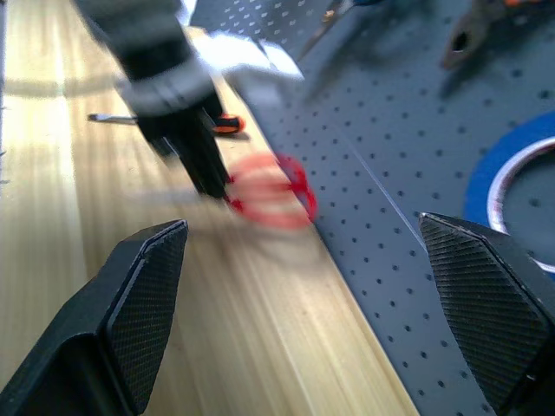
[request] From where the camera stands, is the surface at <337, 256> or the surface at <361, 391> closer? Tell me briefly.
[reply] The surface at <361, 391>, by the look of it.
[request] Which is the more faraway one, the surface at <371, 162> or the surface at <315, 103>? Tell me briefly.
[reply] It would be the surface at <315, 103>.
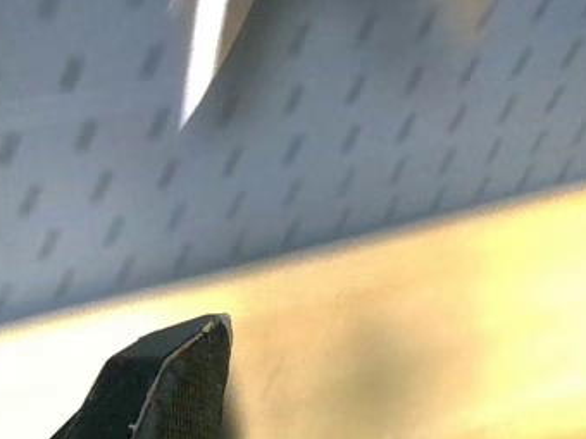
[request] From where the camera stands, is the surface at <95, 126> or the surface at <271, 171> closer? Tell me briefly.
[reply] The surface at <95, 126>, by the look of it.
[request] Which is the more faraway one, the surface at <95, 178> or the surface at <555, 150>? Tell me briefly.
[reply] It would be the surface at <555, 150>.
